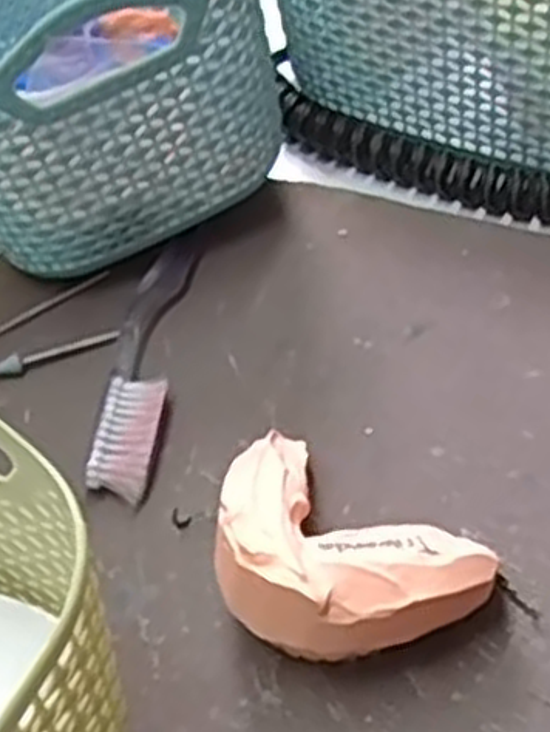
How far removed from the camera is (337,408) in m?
0.305

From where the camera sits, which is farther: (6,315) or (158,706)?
(6,315)

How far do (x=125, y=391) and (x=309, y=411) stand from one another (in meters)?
0.053

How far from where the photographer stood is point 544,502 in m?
0.277

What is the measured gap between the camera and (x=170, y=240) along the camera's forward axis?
346mm

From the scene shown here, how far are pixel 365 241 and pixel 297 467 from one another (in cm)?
10.8

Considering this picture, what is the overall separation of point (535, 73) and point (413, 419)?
0.382 feet

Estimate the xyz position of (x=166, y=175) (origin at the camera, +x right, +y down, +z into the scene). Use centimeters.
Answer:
(-3.3, -5.8, 32.0)

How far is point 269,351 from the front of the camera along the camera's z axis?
0.320 metres

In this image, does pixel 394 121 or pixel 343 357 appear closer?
pixel 343 357

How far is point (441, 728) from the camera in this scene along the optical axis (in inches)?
9.47

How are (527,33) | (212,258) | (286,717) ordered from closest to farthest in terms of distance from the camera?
1. (286,717)
2. (527,33)
3. (212,258)

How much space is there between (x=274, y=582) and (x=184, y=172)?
0.143 meters

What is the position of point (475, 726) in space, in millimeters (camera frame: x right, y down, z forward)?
(44, 80, 241)

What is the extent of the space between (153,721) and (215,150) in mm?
166

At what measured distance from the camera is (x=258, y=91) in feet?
1.052

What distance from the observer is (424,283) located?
0.333 metres

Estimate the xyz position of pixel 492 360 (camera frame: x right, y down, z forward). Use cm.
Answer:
(6.3, -0.2, 31.1)

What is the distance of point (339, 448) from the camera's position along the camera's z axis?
0.295m

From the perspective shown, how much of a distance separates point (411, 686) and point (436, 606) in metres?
0.024

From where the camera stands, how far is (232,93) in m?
0.313

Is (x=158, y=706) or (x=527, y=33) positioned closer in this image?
(x=158, y=706)

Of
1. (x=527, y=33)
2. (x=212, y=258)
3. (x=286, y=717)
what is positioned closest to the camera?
(x=286, y=717)
